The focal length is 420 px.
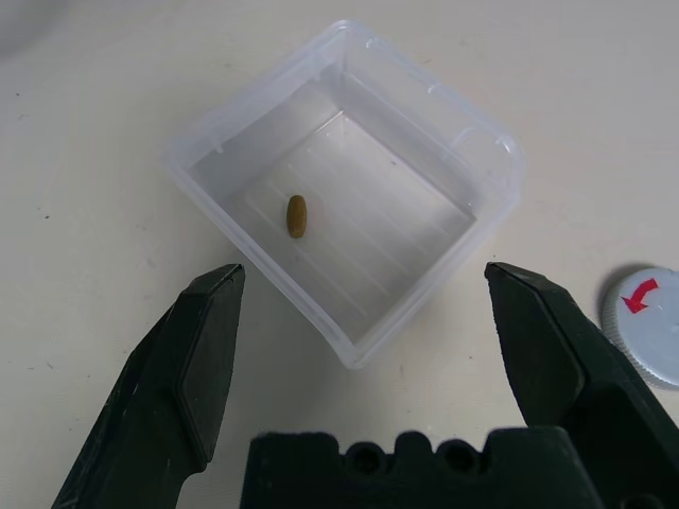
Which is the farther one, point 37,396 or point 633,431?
point 37,396

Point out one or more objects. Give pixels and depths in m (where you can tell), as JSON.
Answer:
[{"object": "red arrow", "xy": [639, 296], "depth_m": 0.173}, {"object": "small clear plastic box", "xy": [350, 180]}]

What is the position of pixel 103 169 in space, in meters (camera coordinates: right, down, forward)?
(-0.113, -0.041, 0.204)

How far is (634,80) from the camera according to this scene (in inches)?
8.78

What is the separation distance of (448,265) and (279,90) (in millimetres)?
109

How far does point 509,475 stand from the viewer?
5.7cm

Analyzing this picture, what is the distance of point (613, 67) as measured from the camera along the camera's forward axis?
0.743 ft

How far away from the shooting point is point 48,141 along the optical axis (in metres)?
0.211

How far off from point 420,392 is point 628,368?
3.71 inches

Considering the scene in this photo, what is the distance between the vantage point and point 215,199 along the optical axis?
7.63 inches

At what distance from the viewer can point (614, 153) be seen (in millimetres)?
206

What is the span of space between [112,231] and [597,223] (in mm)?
222

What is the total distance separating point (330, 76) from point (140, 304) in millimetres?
136

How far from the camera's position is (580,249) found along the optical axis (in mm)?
187

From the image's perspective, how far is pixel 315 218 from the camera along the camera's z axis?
0.193m

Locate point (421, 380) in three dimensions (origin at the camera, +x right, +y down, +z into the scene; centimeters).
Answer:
(3.5, 5.0, 16.5)

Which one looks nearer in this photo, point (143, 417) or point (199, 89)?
point (143, 417)
